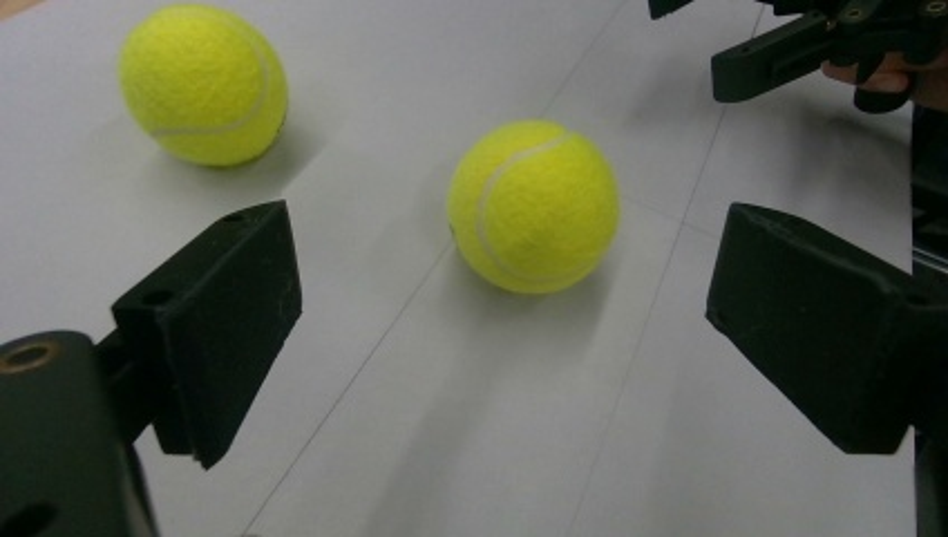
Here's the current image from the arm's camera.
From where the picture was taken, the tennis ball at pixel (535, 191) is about 16.3 cm away.
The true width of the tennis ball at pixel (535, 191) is 6.2 cm.
